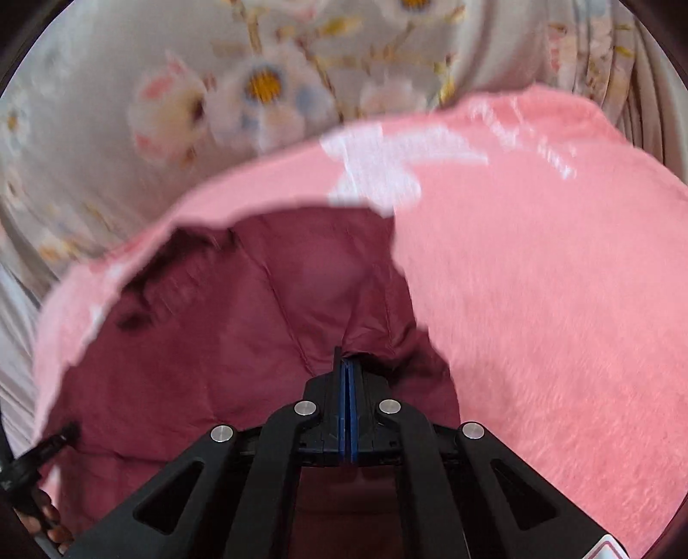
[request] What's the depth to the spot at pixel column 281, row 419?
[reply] It's 0.070 meters away.
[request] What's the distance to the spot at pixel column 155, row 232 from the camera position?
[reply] Roughly 0.436 meters.
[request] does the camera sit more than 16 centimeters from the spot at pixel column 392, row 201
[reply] Yep.
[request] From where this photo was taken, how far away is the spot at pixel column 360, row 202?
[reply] 0.268 meters or so.
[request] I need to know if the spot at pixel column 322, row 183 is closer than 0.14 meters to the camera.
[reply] Nope.
